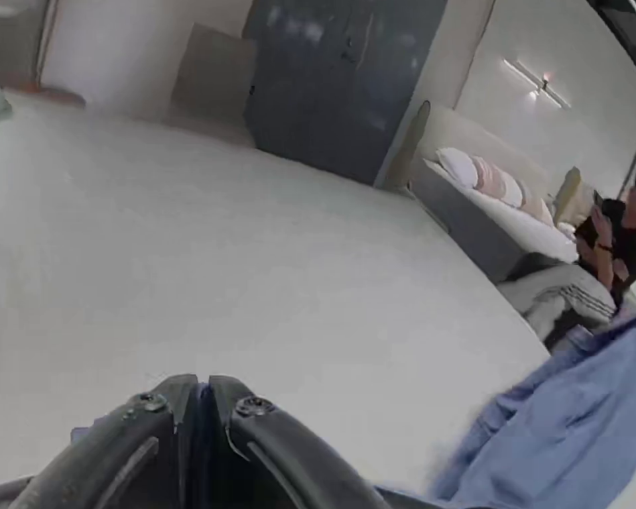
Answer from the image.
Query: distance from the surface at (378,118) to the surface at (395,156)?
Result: 386 mm.
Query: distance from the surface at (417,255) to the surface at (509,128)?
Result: 3130 mm.
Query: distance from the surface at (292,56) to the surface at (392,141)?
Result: 1124 mm.
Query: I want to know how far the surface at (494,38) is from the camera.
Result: 2849 mm.
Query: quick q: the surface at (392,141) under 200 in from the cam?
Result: Yes.
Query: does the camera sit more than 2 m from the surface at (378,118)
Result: Yes.
